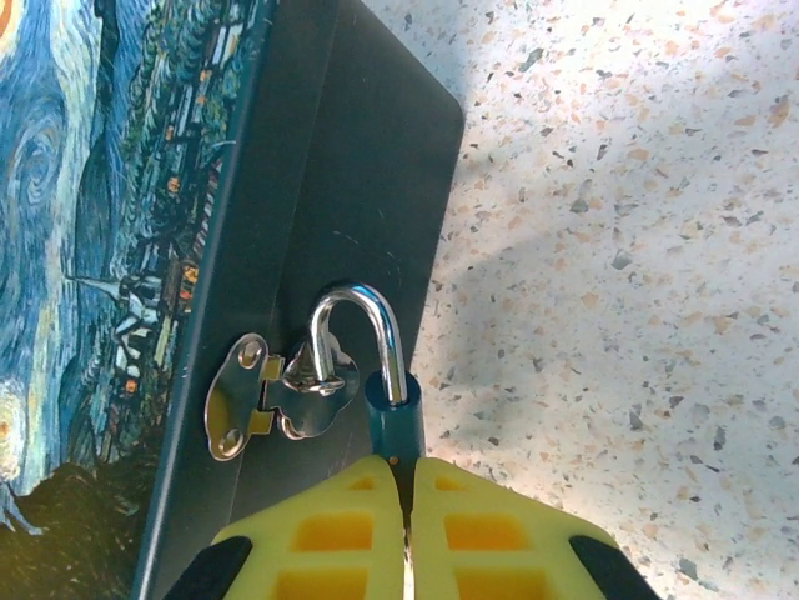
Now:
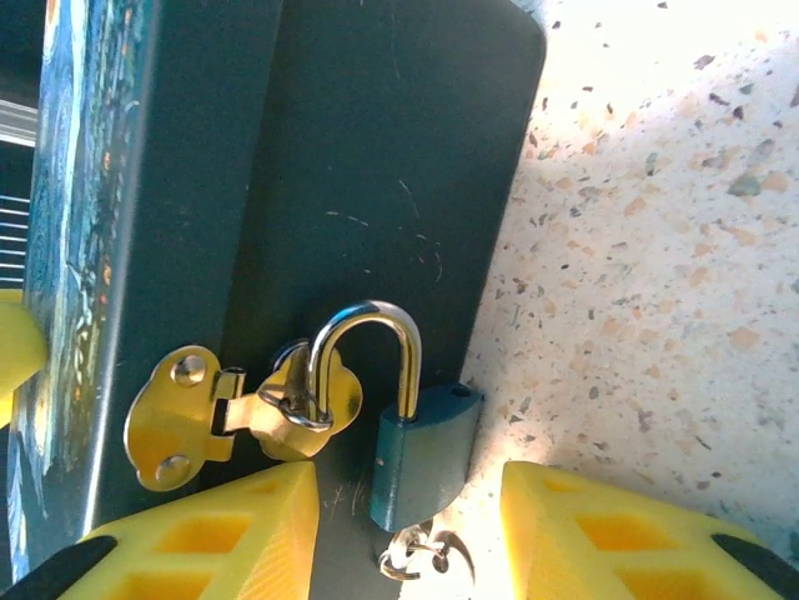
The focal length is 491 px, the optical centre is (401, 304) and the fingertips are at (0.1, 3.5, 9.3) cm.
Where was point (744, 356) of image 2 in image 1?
[592, 310]
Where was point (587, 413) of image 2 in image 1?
[498, 369]
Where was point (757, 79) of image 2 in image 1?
[577, 143]
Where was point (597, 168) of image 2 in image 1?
[486, 198]
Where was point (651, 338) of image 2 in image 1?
[535, 308]
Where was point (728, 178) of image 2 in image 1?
[569, 201]
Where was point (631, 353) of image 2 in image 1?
[523, 321]
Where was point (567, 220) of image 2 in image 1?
[468, 235]
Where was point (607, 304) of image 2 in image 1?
[503, 289]
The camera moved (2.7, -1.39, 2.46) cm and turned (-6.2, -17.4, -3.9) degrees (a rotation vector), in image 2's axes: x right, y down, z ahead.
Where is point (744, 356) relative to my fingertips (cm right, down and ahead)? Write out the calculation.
Match in image 1: (592, 310)
Lens distortion: small
With the camera's turn undone = (592, 310) rotated by (6.2, 17.4, 3.9) degrees = (796, 274)
Shift in y = 274 − 356 = -82 px
Pixels from centre = 274 − 304 = -30 px
Depth = (focal length × move down − pixels from centre × move ahead) ÷ shift = (491 × (-1.39) − (-30) × 2.46) ÷ (-82) = (-682.49 − (-73.8)) ÷ (-82) = -608.69 ÷ (-82) = 7.4 cm
Right of the camera = (x − centre x) × depth ÷ focal length = (744 − 401) × 7.4 ÷ 491 = 5.2 cm
Down from the camera = (y − centre y) × depth ÷ focal length = (356 − 304) × 7.4 ÷ 491 = 0.8 cm
Offset = (right, down, depth) − fingertips = (5.2, 0.8, 7.4) − (0.1, 3.5, 9.3) = (5.1, -2.7, -1.9) cm
Would the fingertips close on that exact spot? no
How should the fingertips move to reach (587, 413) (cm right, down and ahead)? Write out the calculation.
Match in image 1: (498, 369)
Lens distortion: small
With the camera's turn undone = (498, 369) rotated by (6.2, 17.4, 3.9) degrees = (663, 332)
Shift in y = 332 − 413 = -81 px
Pixels from centre = 332 − 304 = 28 px
Depth = (focal length × move down − pixels from centre × move ahead) ÷ shift = (491 × (-1.39) − 28 × 2.46) ÷ (-81) = (-682.49 − 68.88) ÷ (-81) = -751.37 ÷ (-81) = 9.3 cm
Right of the camera = (x − centre x) × depth ÷ focal length = (587 − 401) × 9.3 ÷ 491 = 3.5 cm
Down from the camera = (y − centre y) × depth ÷ focal length = (413 − 304) × 9.3 ÷ 491 = 2.1 cm
Offset = (right, down, depth) − fingertips = (3.5, 2.1, 9.3) − (0.1, 3.5, 9.3) = (3.4, -1.4, 0.0) cm
Would the fingertips close on that exact spot? maybe
